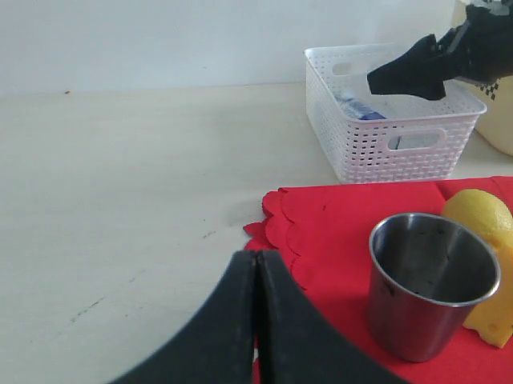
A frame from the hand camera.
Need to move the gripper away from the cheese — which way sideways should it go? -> Left.
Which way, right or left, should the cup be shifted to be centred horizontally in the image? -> Left.
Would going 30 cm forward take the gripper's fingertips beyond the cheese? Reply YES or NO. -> YES.
